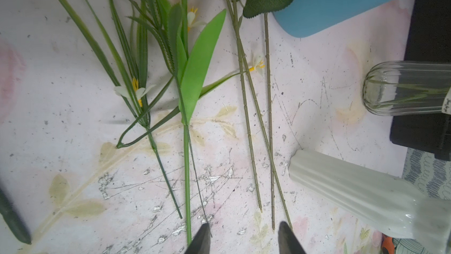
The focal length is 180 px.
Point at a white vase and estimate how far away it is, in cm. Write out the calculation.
Pixel: (385, 200)
Endpoints: (364, 221), (383, 173)
Apparent size = √((383 − 364)² + (221 − 173)²) = 52 px
Actual size ≈ 5.5 cm
Depth = focal length × actual size ÷ apparent size = 180 × 5.5 ÷ 52 = 19.0 cm
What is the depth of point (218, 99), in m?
0.22
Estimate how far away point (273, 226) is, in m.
0.30
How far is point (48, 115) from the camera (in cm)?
14.7
